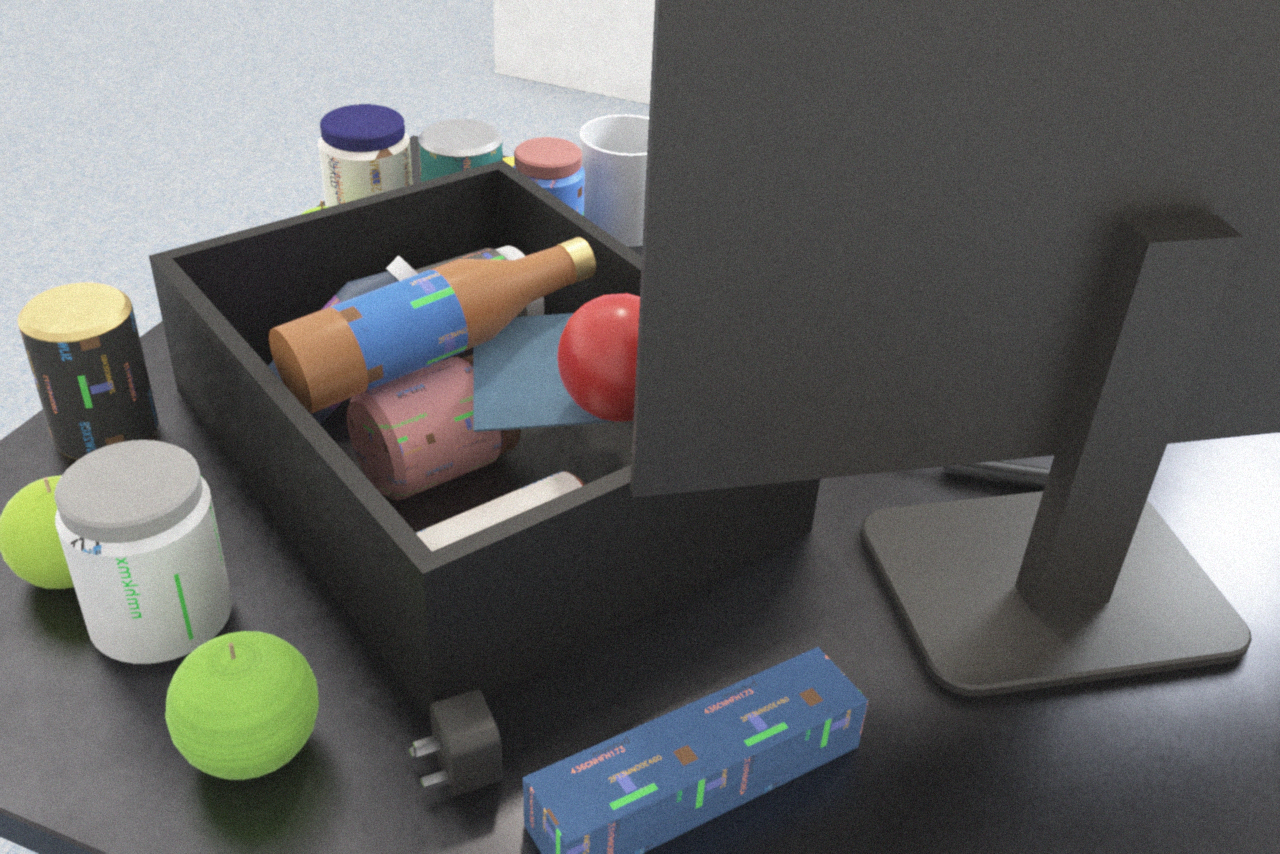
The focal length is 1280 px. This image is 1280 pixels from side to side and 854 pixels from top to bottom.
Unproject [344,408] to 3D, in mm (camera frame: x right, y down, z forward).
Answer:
(-227, -14, 983)

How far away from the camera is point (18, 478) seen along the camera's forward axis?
0.91 meters

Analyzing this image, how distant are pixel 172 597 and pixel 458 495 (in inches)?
8.75

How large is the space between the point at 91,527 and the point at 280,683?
0.14 meters

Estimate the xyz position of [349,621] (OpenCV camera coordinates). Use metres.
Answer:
(-0.183, 0.123, 0.810)

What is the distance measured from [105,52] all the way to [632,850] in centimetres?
375.8

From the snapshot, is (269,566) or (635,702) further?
(269,566)

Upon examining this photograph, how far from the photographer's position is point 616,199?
118.2 cm

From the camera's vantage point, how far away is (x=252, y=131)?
3.42 metres

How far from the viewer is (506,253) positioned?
1.03 metres

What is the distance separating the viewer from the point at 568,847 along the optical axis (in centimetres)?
64.1

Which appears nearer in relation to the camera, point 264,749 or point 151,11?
point 264,749

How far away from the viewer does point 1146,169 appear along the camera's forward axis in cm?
67.0

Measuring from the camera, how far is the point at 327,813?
2.282 ft

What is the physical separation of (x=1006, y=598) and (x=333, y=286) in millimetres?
563

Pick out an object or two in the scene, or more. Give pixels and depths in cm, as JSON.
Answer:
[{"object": "jar", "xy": [143, 550], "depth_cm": 71.8}, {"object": "can", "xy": [88, 367], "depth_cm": 87.4}]

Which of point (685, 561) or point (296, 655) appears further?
point (685, 561)

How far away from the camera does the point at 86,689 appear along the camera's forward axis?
0.76m
